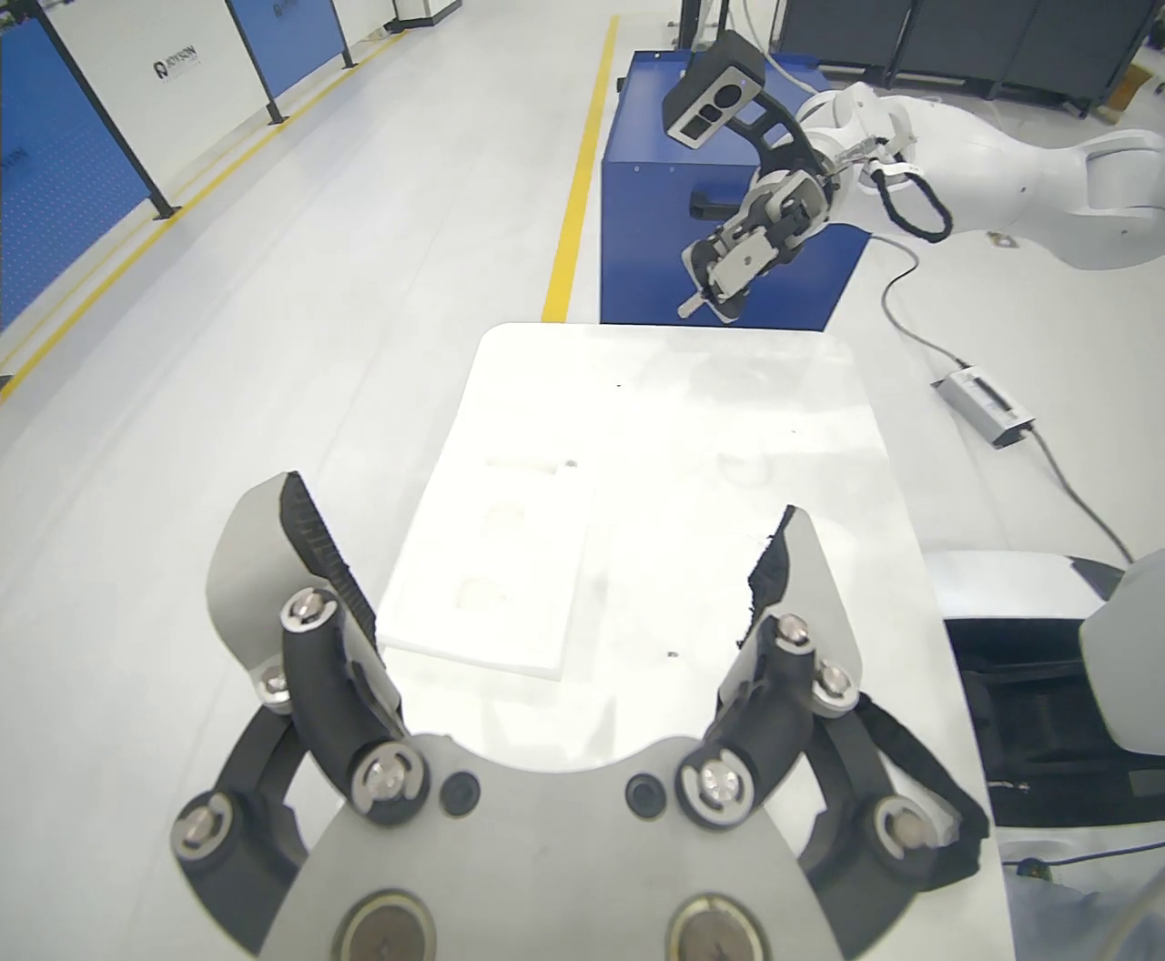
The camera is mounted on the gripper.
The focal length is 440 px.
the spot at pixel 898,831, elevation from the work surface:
15.5 inches.
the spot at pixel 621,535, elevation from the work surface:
0.0 inches.
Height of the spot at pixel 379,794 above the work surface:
16.1 inches.
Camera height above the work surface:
18.8 inches.
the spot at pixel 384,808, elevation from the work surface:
16.1 inches.
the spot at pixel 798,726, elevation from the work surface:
15.5 inches.
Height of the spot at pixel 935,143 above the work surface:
13.5 inches.
